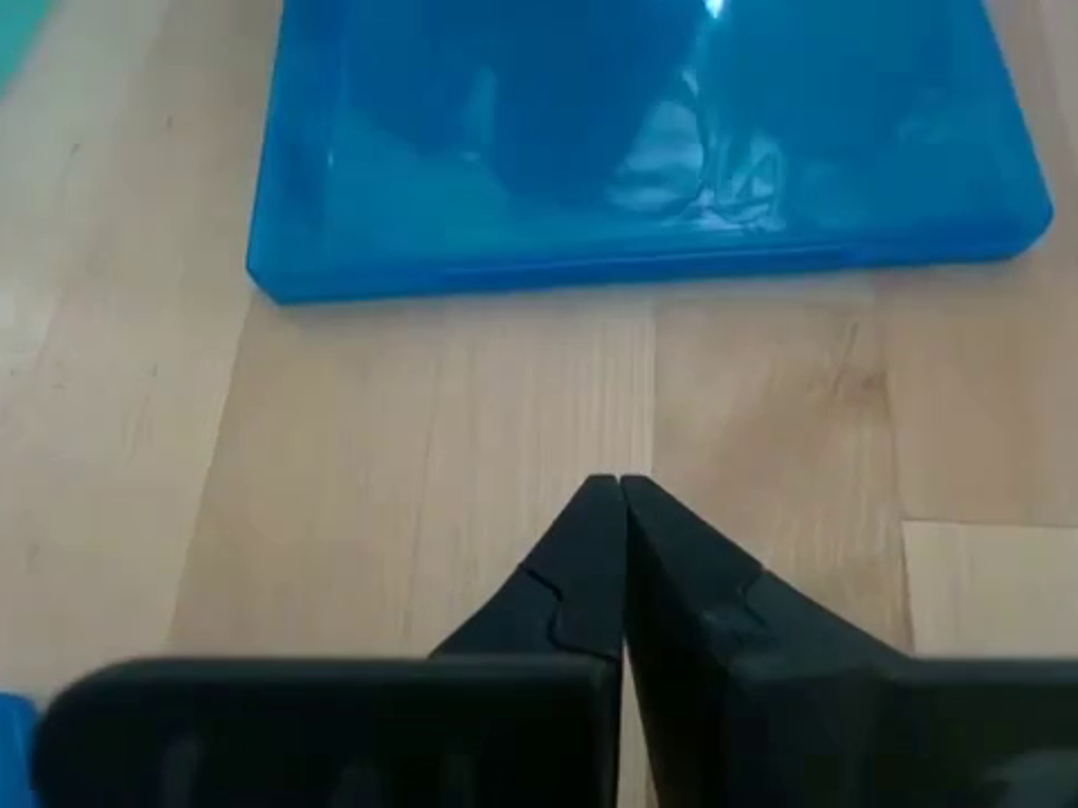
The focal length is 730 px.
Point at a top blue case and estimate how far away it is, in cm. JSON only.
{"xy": [519, 144], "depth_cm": 17.0}
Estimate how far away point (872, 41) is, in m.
0.17
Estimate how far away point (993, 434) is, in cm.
14.3
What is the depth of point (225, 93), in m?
0.19
